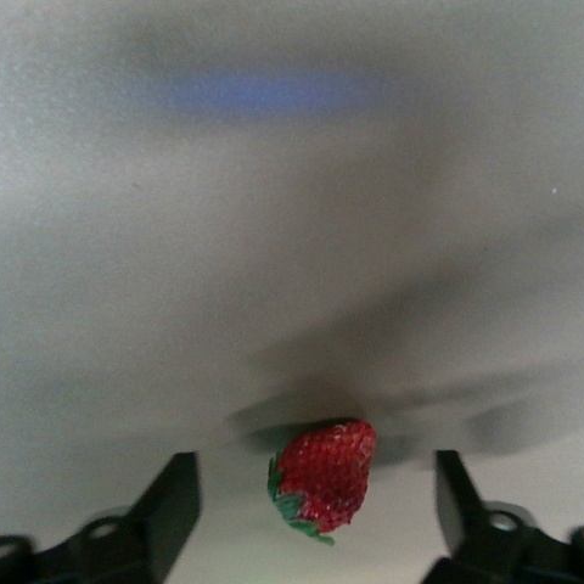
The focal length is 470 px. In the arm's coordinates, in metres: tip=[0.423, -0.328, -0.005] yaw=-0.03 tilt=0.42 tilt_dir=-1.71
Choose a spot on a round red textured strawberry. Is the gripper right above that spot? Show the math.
Round red textured strawberry: at (316, 481)
Spot straight below the gripper: (317, 465)
Error right in the picture: about 0.002 m
Error up in the picture: about 0.013 m (measured in the arm's xy plane; from this camera angle, the point appears below the landing spot)
Picture right, in the arm's axes = (cos(yaw), sin(yaw)) = (cos(-0.03), sin(-0.03)) = (1.000, -0.030)
Picture up, in the arm's axes = (-sin(yaw), cos(yaw)) = (0.030, 1.000)
Move = error right * picture right + error up * picture up = 0.002 * (1.000, -0.030) + 0.013 * (0.030, 1.000) = (0.002, 0.013) m
Target = tip + move = (0.423, -0.328) + (0.002, 0.013) = (0.425, -0.315) m
Length of the move = sqrt(0.002^2 + 0.013^2) = 0.013 m
Lined up (within 0.02 m)? 0.013 < 0.02, so yes
